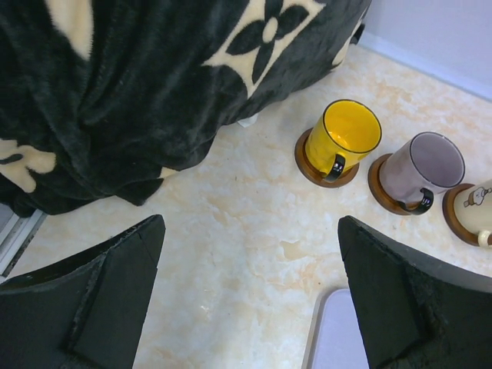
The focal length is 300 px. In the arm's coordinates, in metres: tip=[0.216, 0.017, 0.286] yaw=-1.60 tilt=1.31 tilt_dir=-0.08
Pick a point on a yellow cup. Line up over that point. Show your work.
Yellow cup: pixel (344, 131)
Going straight down, the gripper lands at: (214, 285)
Error right in the image ≈ 0.191 m
Error up in the image ≈ 0.236 m
Image right, in the arm's axes = (cos(yaw), sin(yaw)) = (cos(-1.60), sin(-1.60)) = (-0.029, -1.000)
Image up, in the arm's axes = (-sin(yaw), cos(yaw)) = (1.000, -0.029)
Move = error right × image right + error up × image up = 0.191 × (-0.029, -1.000) + 0.236 × (1.000, -0.029) = (0.230, -0.198) m
Target = tip + move = (0.216, 0.017) + (0.230, -0.198) = (0.446, -0.181) m
Distance to move = √(0.230² + (-0.198)²) = 0.303 m
Lined up before the move (within 0.02 m)? 0.303 ≥ 0.02, so no
